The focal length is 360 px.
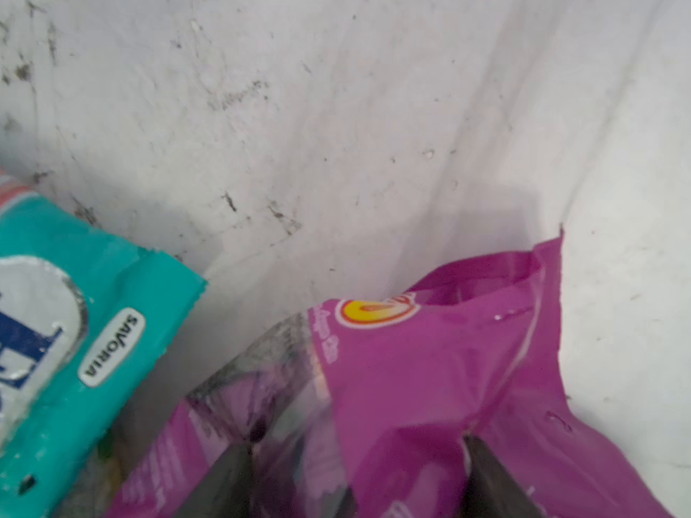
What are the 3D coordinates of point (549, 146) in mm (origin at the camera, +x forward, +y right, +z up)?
(118, 69, 36)

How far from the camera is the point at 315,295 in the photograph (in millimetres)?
128

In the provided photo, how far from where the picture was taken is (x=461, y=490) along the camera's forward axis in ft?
0.253

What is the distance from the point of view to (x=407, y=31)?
11.9 cm

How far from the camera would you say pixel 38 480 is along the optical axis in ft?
0.330

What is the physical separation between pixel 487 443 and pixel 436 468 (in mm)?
20

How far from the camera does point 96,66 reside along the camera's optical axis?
0.128m

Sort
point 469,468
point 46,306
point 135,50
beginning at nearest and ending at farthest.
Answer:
1. point 469,468
2. point 46,306
3. point 135,50

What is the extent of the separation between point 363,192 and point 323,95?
0.034 meters

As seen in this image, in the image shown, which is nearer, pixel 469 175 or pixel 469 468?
pixel 469 468

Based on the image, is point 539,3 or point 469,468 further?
point 539,3

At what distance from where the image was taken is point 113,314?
0.357 feet

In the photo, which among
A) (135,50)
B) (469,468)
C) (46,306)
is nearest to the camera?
(469,468)

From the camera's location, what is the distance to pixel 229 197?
0.128m

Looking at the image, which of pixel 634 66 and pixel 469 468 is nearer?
pixel 469 468

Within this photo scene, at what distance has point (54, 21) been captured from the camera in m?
0.128

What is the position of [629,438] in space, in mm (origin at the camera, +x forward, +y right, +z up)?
(122, 98, -58)

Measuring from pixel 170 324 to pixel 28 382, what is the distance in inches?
1.47

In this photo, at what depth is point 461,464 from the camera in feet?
0.254

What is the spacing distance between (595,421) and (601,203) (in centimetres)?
7.0

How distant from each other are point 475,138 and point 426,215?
0.029 m

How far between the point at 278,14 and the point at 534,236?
0.113m

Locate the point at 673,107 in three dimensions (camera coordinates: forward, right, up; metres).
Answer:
(0.114, 0.107, 0.047)
